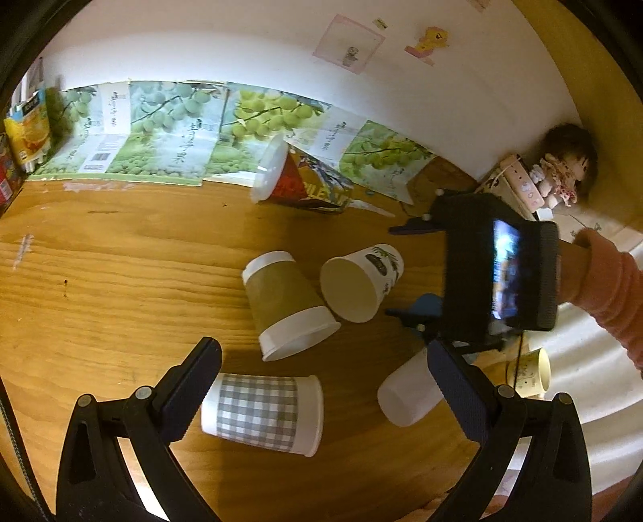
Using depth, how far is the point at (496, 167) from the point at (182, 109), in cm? ~60 cm.
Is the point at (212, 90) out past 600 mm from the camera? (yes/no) No.
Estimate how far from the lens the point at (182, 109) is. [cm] ~26 cm.
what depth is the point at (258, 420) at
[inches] ~6 in.
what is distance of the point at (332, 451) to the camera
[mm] ~198 mm.
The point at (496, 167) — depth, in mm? ~407 mm.
